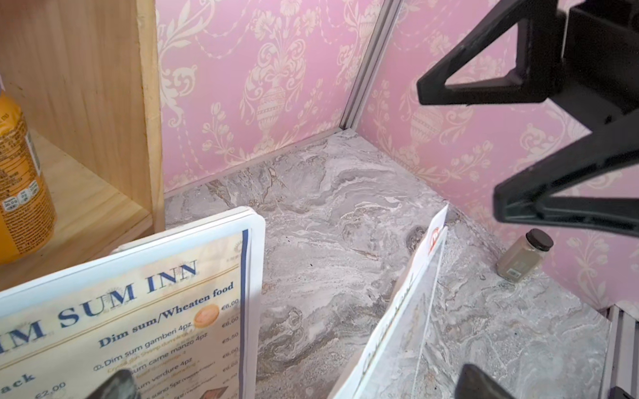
If you stretched a string from pixel column 98, row 196 straight to pixel column 560, row 217, how long would it be? Use m. Leave out the unit.
Answer: 0.333
What is the depth value of pixel column 560, row 217? Use m. Leave out the unit.
Answer: 0.127
Would you say pixel column 14, row 242 is behind pixel column 289, row 73, depth-wise, from the camera's view?
Answer: no
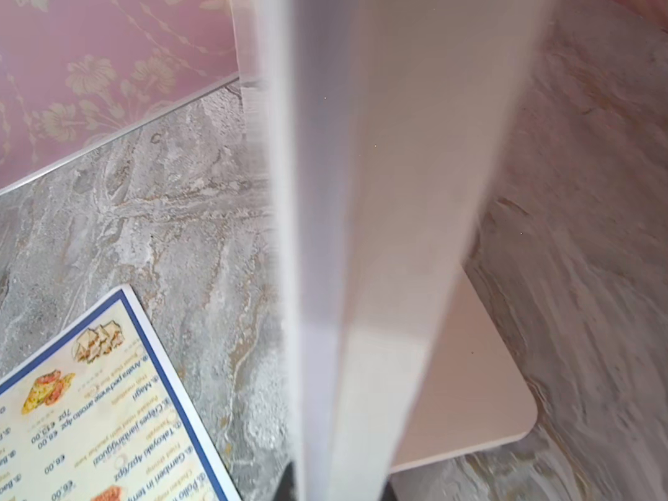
If you stretched a string from pixel column 592, row 373 straight to pixel column 32, row 263, how long would it be? Use m. Leave out the unit.
Answer: 0.428
What is the depth value of pixel column 268, row 428? Use m. Leave out the unit.
Answer: 0.253
Would you say pixel column 564, row 152 is behind pixel column 529, row 371, depth-wise, from the camera's view?
Answer: yes
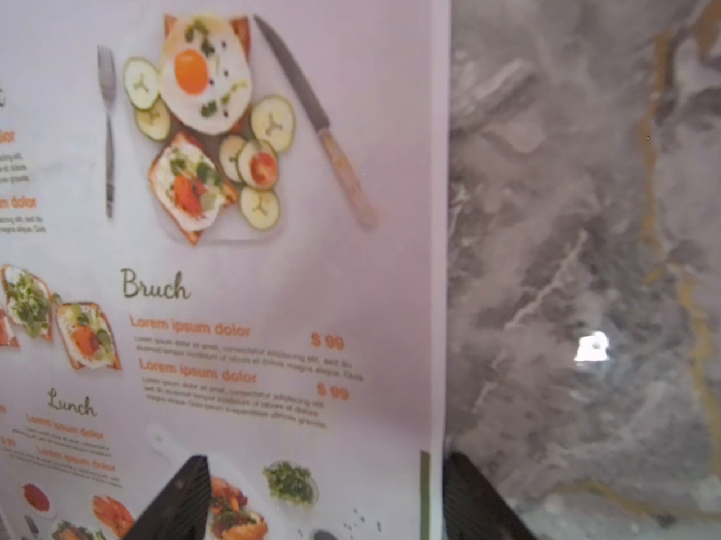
If you stretched a string from pixel column 608, row 525 straight to pixel column 0, row 59, how long would it be? Use m. Leave out the unit.
Answer: 0.187
What is the depth value of pixel column 551, row 99? Use m. Leave out the unit.
Answer: 0.069
Would you say pixel column 648, row 60 is behind pixel column 144, row 183, depth-wise, from the camera's view?
Answer: no
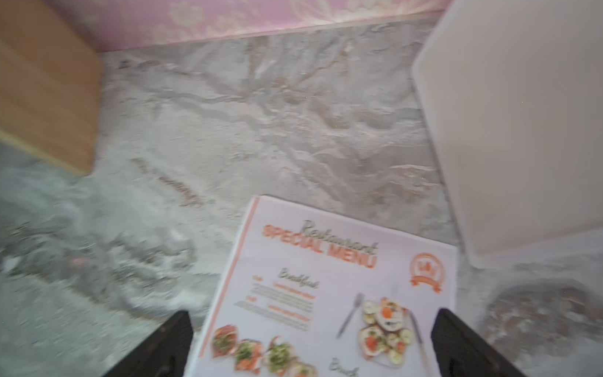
If you stretched a string from pixel column 222, row 368 straight to pixel column 575, row 258, how long would it be? Use m. Leave out the unit.
Answer: 0.325
What is the depth value of pixel column 575, row 258? Use m. Leave out the unit.
Answer: 0.212
Would you say pixel column 357, row 20 is behind pixel column 222, row 368, depth-wise, from the camera's view?
Answer: yes
